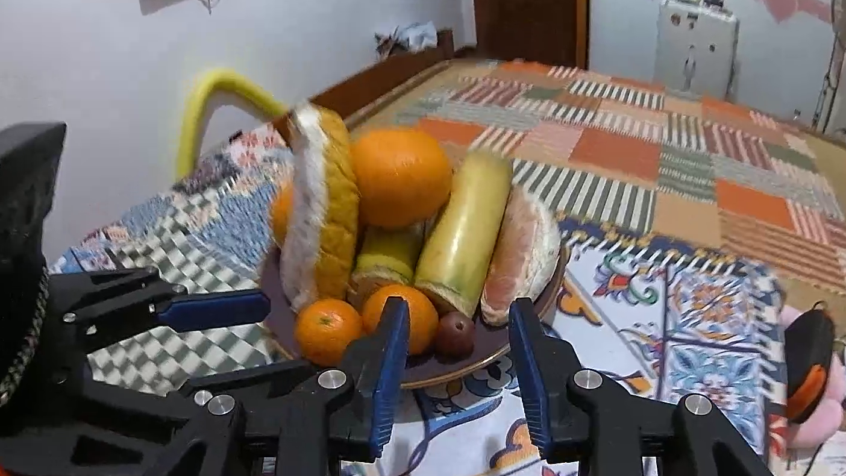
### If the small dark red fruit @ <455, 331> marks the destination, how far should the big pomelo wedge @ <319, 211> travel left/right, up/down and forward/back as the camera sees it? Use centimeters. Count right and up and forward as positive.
6.3, -5.5, 0.1

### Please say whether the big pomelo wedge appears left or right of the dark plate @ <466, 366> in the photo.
left

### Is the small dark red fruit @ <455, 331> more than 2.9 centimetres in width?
nope

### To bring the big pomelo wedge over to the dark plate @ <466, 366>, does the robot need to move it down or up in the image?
down

